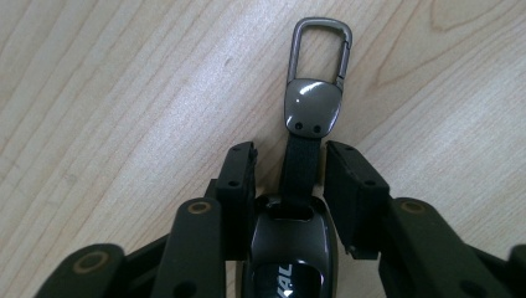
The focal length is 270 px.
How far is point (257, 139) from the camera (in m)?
0.111
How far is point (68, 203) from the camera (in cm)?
12.1
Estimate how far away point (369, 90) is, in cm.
10.5
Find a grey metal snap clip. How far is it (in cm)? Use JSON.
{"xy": [313, 96], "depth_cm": 8.5}
